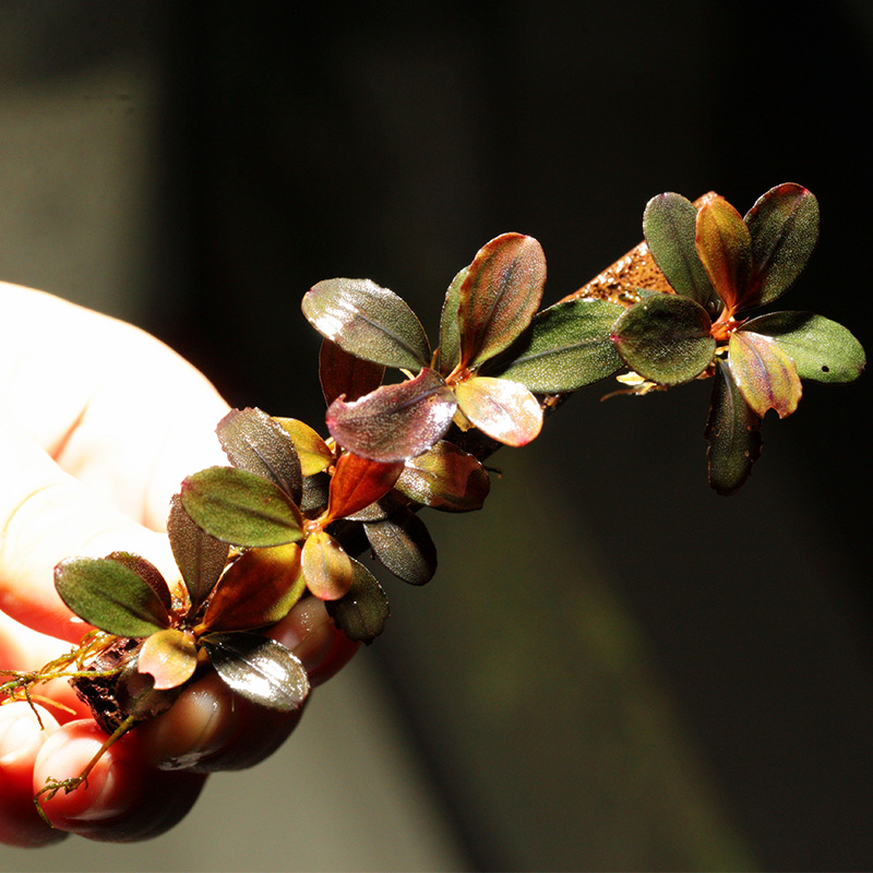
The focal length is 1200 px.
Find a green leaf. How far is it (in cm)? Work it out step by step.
Position in the image: (566, 347)
Endpoints: (513, 381), (623, 311)
Span in the image = √((623 − 513)² + (381 − 311)²) = 130 px
Physical span ≈ 1.8 cm
Distance = focal length × physical span / span in the image = 1200 × 1.8 / 130 = 16.6 cm
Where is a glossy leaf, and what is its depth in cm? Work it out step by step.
Position in the image: (499, 296)
Endpoints: (468, 367), (525, 237)
Span in the image = √((525 − 468)² + (367 − 237)²) = 142 px
Physical span ≈ 1.9 cm
Distance = focal length × physical span / span in the image = 1200 × 1.9 / 142 = 16.1 cm
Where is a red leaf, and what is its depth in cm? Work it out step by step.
Position in the image: (359, 483)
Endpoints: (323, 521), (401, 461)
Span in the image = √((401 − 323)² + (521 − 461)²) = 98 px
Physical span ≈ 1.3 cm
Distance = focal length × physical span / span in the image = 1200 × 1.3 / 98 = 15.9 cm
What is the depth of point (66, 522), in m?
0.195
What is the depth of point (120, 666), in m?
0.168
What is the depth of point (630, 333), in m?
0.158
